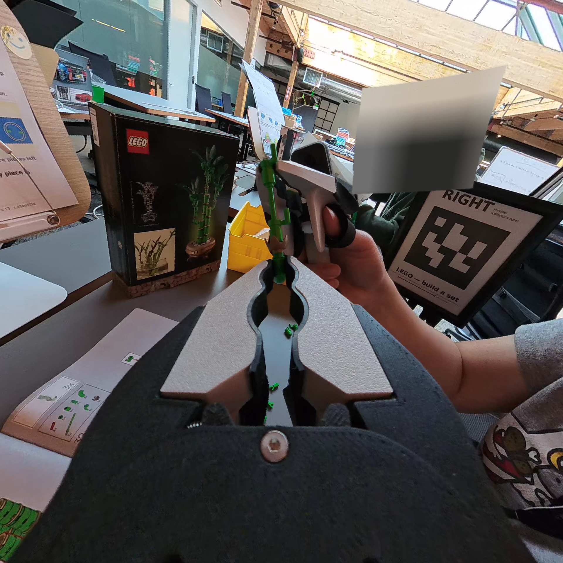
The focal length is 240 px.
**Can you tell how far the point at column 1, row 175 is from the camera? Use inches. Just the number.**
9.6

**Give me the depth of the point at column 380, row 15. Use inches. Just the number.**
170.7

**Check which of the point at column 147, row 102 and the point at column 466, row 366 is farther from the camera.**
point at column 147, row 102

